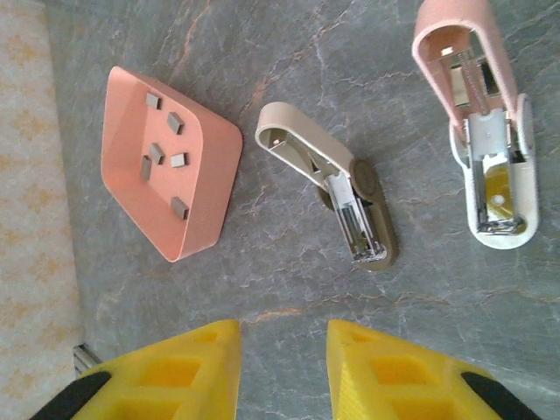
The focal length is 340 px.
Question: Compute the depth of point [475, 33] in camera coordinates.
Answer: Approximately 4.3 in.

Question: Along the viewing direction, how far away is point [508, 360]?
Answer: I'd estimate 6.5 in.

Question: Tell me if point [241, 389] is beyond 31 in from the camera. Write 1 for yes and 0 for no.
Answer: 0

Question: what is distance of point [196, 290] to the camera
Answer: It's about 14.0 in away.

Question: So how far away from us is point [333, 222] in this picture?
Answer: Maybe 8.9 in.

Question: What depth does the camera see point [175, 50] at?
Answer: It's roughly 13.2 in from the lens.

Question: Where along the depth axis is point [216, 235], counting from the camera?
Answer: I'd say 12.2 in.

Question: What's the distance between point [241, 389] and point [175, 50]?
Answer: Straight line: 13.1 in.

